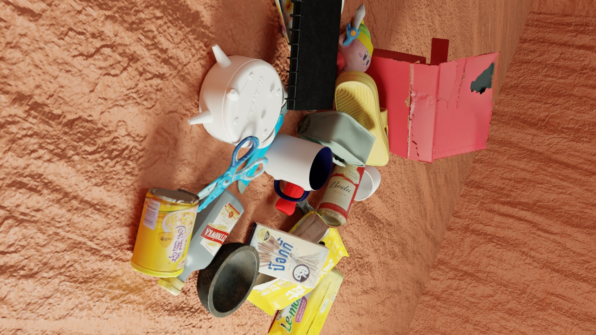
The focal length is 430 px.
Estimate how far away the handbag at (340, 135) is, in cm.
81.2
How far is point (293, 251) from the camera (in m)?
0.775
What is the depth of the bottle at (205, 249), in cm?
62.6
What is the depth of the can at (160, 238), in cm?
54.8
